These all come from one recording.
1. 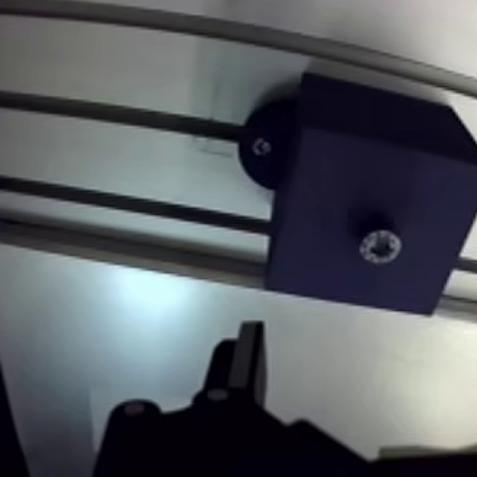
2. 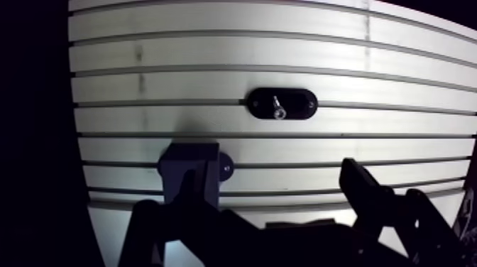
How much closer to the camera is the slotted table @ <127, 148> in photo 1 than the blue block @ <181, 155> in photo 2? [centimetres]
9.3 cm
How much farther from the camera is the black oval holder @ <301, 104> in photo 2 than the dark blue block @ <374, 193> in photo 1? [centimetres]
17.6 cm
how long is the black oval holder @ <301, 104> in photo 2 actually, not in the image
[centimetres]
about 10.9 cm
